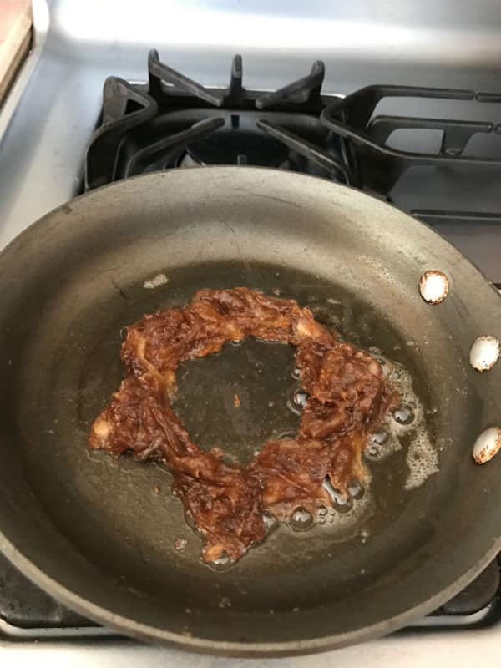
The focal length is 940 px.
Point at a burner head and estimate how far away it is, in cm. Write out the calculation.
Position in the image: (236, 146)
Endpoints: (187, 149), (285, 146)
Size in pixels = √((285 − 187)² + (149 − 146)²) = 98 px
Actual size ≈ 7.7 cm
Depth = focal length × actual size ÷ size in pixels = 940 × 7.7 ÷ 98 = 73.9 cm
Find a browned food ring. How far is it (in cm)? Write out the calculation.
Position in the image: (275, 463)
Endpoints: (114, 395), (367, 432)
Size in pixels = √((367 − 114)² + (432 − 395)²) = 256 px
Actual size ≈ 16.1 cm
Depth = focal length × actual size ÷ size in pixels = 940 × 16.1 ÷ 256 = 59.1 cm
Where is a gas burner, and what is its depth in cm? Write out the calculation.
Position in the image: (210, 126)
Endpoints: (97, 129), (327, 129)
Size in pixels = 327 − 97 = 230 px
Actual size ≈ 17.8 cm
Depth = focal length × actual size ÷ size in pixels = 940 × 17.8 ÷ 230 = 72.7 cm
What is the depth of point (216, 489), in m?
0.566
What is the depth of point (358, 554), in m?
0.548
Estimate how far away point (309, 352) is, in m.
0.631
